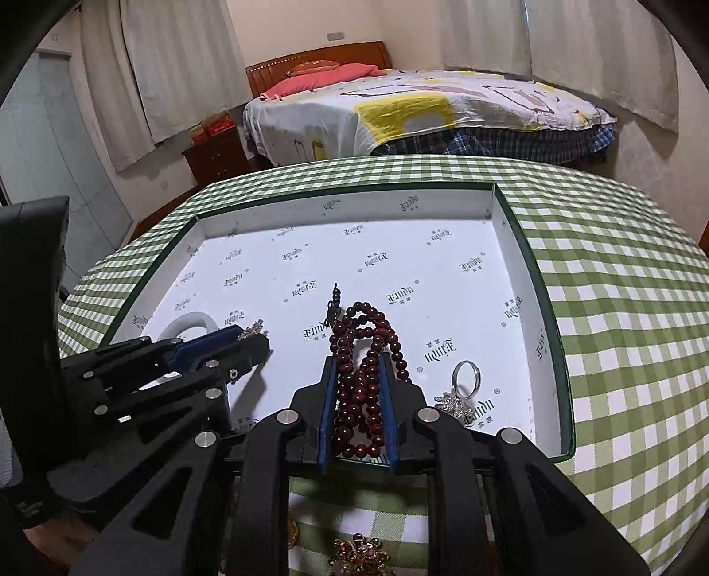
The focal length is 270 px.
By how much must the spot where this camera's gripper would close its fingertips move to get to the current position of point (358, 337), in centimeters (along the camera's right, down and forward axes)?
(-0.1, -1.5, 1.1)

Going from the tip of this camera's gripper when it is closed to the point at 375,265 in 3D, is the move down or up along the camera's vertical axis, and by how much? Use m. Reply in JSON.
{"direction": "up", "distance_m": 0.060}

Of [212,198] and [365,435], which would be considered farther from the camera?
[212,198]

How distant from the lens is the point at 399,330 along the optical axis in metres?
0.160

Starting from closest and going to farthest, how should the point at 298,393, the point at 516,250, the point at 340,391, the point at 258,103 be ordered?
1. the point at 298,393
2. the point at 340,391
3. the point at 516,250
4. the point at 258,103

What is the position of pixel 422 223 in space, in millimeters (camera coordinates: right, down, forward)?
(56, -65, 229)

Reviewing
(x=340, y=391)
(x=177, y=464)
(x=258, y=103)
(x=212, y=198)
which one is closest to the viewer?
(x=177, y=464)

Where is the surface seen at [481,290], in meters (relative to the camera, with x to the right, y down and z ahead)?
(0.081, -0.004, 0.168)

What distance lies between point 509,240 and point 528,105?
809 mm

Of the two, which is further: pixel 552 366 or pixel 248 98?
pixel 248 98

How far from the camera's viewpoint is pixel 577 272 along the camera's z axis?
162 millimetres

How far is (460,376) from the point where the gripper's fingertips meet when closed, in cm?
5.4

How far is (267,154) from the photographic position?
4.614 feet

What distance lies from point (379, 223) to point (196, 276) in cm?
19.1

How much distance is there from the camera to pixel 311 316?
0.181m

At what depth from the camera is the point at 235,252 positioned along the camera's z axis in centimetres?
25.7

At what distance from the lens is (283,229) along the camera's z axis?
265 mm

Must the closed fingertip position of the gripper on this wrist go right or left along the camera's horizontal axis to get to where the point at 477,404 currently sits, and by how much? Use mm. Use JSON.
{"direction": "right", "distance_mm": 59}

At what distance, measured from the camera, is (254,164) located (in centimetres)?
198.0

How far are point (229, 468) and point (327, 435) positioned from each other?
3.3cm

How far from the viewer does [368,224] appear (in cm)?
24.1

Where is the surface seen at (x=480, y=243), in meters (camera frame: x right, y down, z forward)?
(0.097, -0.042, 0.198)

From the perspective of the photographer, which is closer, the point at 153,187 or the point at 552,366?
the point at 552,366

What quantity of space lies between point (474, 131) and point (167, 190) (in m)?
2.475

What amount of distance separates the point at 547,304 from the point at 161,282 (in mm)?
327

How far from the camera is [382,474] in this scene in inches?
4.25

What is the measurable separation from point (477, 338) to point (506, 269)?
65 mm
